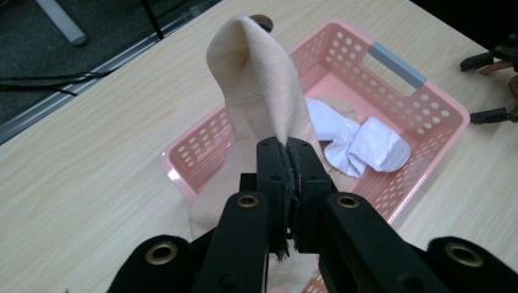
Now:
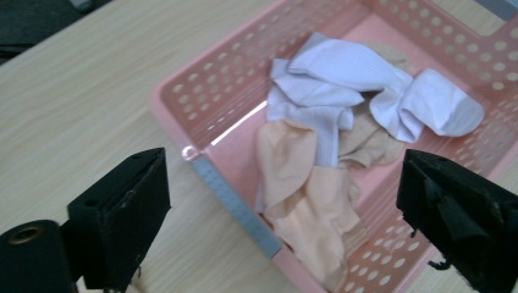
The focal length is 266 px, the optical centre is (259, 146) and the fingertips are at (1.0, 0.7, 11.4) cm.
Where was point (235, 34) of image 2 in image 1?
[221, 108]
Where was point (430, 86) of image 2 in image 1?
[372, 132]
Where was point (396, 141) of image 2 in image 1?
[347, 176]
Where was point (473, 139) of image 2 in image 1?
[401, 174]
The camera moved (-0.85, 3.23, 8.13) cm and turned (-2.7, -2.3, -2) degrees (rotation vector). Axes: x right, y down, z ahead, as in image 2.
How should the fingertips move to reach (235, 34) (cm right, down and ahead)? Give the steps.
Match in image 1: (221, 108)
Lens distortion: small
Corrected for the turn = (221, 108) rotated by (2.7, 2.3, 2) degrees = (233, 94)
Shift in y = 94 - 34 = 60 px
Pixels from centre = 94 - 146 = -52 px
Depth = (focal length * move down - pixels from centre * move ahead) / shift = (266 * 3.23 - (-52) * 8.13) / 60 = (859.18 - (-422.76)) / 60 = 1281.94 / 60 = 21.4 cm
Right of the camera = (x - centre x) * depth / focal length = (235 - 259) * 21.4 / 266 = -1.9 cm
Down from the camera = (y - centre y) * depth / focal length = (34 - 146) * 21.4 / 266 = -9.0 cm
From the fingertips = (right, down, depth) - fingertips = (-1.9, -9.0, 21.4) - (1.0, 0.7, 11.4) = (-2.9, -9.7, 10.0) cm
Would the fingertips close on that exact spot? no
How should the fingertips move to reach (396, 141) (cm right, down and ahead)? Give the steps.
Match in image 1: (347, 176)
Lens distortion: small
Corrected for the turn = (347, 176) rotated by (2.7, 2.3, 2) degrees = (358, 167)
Shift in x = 358 - 396 = -38 px
Pixels from centre = 358 - 259 = 99 px
Depth = (focal length * move right - pixels from centre * move ahead) / shift = (266 * (-0.85) - 99 * 8.13) / (-38) = (-226.1 - 804.87) / (-38) = -1030.97 / (-38) = 27.1 cm
Right of the camera ≈ 14.1 cm
Down from the camera ≈ -0.6 cm
From the fingertips = (right, down, depth) - fingertips = (14.1, -0.6, 27.1) - (1.0, 0.7, 11.4) = (13.1, -1.3, 15.7) cm
Would the fingertips close on that exact spot? no
